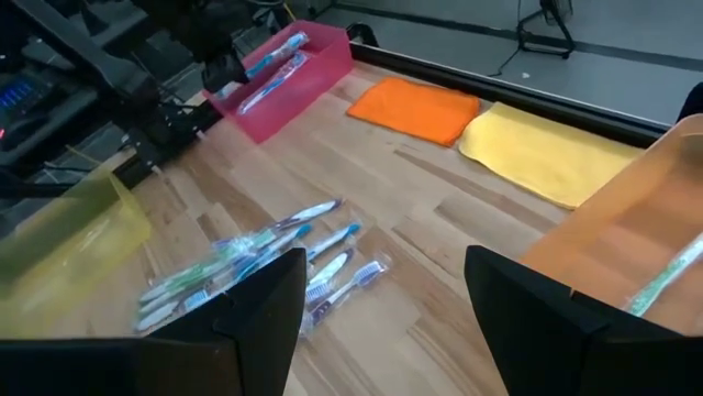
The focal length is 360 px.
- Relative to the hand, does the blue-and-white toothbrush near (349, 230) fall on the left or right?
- left
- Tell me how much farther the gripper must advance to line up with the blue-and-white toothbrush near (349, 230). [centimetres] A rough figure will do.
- about 29 centimetres
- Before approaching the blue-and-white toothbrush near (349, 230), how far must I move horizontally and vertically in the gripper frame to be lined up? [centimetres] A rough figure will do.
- left by 2 centimetres, down by 13 centimetres
